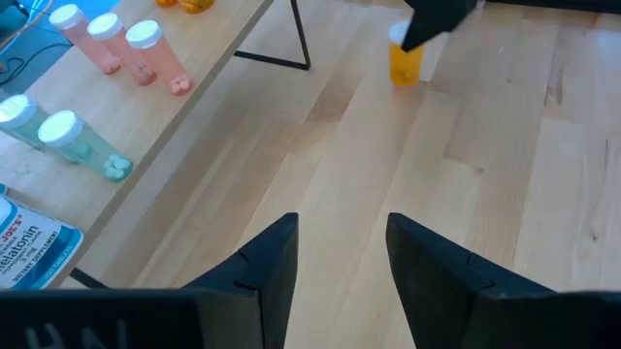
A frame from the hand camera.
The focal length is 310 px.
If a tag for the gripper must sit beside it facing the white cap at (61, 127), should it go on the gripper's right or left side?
left
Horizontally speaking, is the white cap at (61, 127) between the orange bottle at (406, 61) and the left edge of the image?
yes
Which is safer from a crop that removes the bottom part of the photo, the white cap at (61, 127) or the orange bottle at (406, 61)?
the orange bottle
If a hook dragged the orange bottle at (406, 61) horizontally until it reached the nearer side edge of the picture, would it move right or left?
right
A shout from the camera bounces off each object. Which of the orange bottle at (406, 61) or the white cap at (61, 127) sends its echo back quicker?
the white cap
